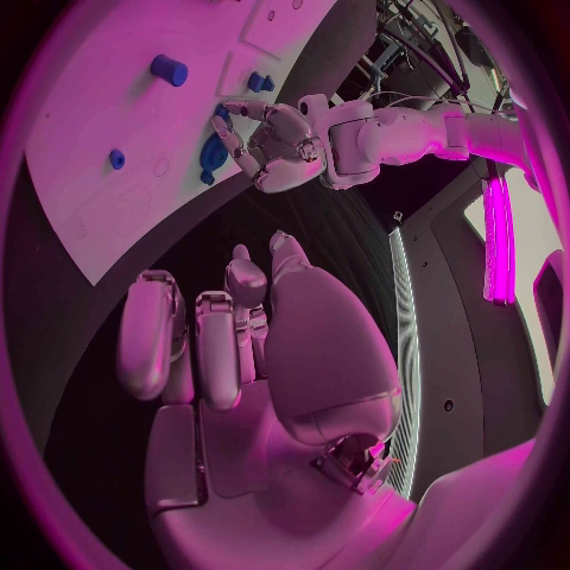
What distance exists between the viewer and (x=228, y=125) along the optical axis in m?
0.174

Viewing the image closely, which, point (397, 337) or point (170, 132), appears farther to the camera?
point (397, 337)

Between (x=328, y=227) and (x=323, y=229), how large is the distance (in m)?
0.095

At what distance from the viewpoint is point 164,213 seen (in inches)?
8.36

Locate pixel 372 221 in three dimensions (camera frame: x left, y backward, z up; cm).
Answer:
(-145.1, -221.5, 80.5)

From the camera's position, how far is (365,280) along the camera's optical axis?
1.373 metres

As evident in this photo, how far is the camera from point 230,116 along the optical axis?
20.1 centimetres

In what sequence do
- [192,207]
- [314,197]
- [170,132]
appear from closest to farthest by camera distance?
[170,132] < [192,207] < [314,197]

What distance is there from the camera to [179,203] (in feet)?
0.779

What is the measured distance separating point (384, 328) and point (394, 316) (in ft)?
1.614

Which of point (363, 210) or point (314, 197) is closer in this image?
point (314, 197)

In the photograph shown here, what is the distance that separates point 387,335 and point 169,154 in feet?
5.980

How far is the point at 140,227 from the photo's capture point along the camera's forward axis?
0.584 ft

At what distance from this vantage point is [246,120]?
233 millimetres

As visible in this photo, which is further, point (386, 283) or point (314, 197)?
point (386, 283)

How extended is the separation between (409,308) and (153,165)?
7.948 ft

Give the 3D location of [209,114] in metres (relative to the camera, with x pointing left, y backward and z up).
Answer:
(0.100, -0.161, 0.191)

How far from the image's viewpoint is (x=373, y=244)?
187.3 cm

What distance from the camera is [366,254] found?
5.208 feet

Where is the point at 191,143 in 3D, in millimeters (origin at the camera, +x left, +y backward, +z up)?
(127, -172, 162)

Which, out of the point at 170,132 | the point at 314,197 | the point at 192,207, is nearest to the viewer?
the point at 170,132

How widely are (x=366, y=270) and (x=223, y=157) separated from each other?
1557 mm

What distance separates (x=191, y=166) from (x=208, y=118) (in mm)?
69
